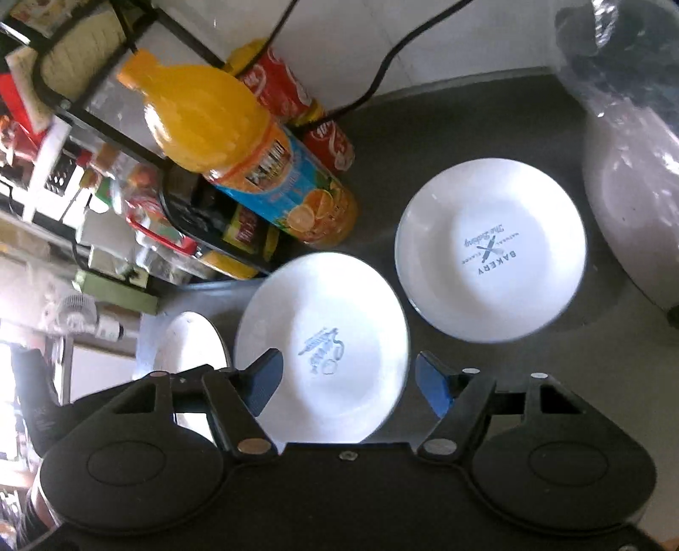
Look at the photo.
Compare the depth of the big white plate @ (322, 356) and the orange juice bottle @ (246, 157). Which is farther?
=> The big white plate.
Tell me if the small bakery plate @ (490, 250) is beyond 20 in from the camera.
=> No.
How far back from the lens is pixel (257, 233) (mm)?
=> 350 mm.
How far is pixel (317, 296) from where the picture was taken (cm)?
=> 34.8 cm.
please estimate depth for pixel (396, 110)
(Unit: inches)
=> 13.8 in.
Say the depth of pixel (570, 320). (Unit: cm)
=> 22.6 cm.
